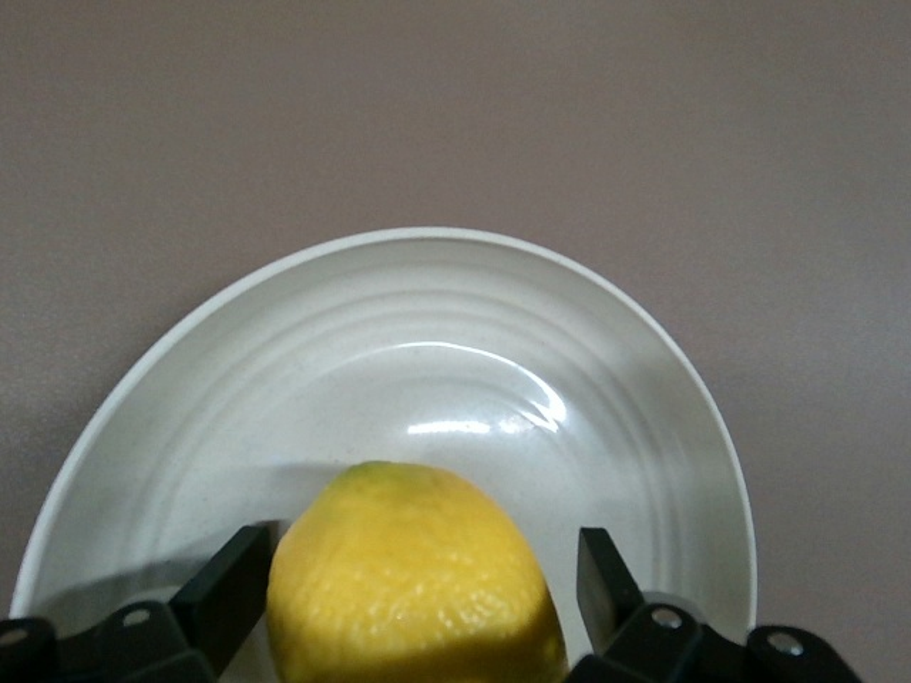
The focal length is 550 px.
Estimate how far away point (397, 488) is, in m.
0.117
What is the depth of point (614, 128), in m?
0.207
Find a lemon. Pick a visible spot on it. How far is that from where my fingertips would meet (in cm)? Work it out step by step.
Where the fingertips would meet: pixel (425, 556), depth ≈ 16.4 cm
Lemon: pixel (413, 576), depth ≈ 10.4 cm
Ahead = object depth − fingertip depth = 10.4 − 16.4 = -6.0 cm
Right of the fingertips ≈ 0.2 cm
Down from the fingertips ≈ -1.9 cm
Straight-line distance = √(ahead² + right² + down²) = √((-6.0)² + 0.2² + (-1.9)²) = 6.3 cm
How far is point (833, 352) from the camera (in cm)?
23.5
